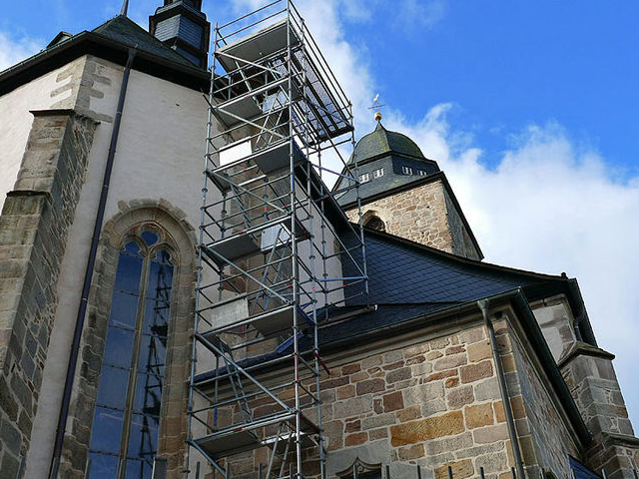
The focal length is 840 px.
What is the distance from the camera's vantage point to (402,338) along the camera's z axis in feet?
28.5

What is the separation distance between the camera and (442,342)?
27.7 feet

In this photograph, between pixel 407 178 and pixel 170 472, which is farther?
pixel 407 178

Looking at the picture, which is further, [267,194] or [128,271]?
[267,194]

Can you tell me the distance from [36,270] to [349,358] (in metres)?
3.31

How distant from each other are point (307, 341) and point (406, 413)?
7.18 feet

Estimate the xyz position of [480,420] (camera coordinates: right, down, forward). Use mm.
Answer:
(1478, 1661, 7714)

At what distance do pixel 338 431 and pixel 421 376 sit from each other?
1.01m

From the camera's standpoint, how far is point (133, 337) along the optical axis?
933cm

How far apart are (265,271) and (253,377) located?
4.91 feet

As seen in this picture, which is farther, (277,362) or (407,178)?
(407,178)

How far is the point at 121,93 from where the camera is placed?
11379 millimetres

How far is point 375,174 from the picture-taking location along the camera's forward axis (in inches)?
1110

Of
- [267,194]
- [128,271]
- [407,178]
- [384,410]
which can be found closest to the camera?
[384,410]

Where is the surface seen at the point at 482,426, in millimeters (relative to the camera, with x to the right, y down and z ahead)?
(1488, 1706, 7670)

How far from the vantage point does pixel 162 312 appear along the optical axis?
9.79 meters

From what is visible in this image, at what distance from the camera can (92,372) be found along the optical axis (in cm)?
864

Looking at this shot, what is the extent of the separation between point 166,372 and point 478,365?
11.3 feet

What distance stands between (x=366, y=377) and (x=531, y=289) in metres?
5.62

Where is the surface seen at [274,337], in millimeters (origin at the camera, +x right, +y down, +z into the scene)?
(-549, 1188, 10161)

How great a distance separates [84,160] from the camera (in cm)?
1015

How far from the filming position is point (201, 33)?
62.6ft

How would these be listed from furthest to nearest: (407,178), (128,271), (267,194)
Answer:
(407,178) > (267,194) > (128,271)
